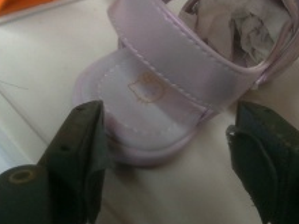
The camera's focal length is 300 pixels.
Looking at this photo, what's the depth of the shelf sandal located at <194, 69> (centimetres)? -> 8.9 centimetres.
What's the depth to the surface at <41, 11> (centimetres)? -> 15.1 centimetres.
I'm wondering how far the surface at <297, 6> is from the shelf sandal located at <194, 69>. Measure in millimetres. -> 88 millimetres.
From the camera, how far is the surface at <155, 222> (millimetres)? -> 114 millimetres.
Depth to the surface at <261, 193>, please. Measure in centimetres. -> 8.4 centimetres.
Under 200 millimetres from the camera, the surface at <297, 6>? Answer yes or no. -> Yes.
